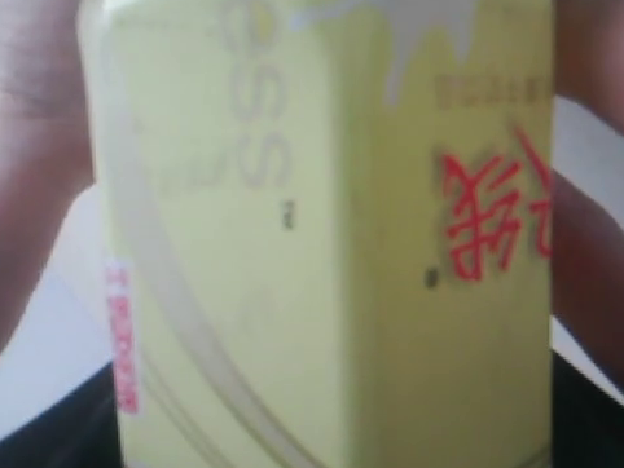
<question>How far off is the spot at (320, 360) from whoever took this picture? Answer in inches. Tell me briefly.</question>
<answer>From the viewpoint of this photo, the spot at (320, 360) is 2.7 in away.</answer>
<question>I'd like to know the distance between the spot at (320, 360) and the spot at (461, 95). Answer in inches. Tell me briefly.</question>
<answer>Taking depth into account, the spot at (320, 360) and the spot at (461, 95) are 1.3 in apart.</answer>
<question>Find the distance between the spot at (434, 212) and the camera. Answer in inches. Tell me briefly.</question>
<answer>The spot at (434, 212) is at a depth of 2.7 in.</answer>
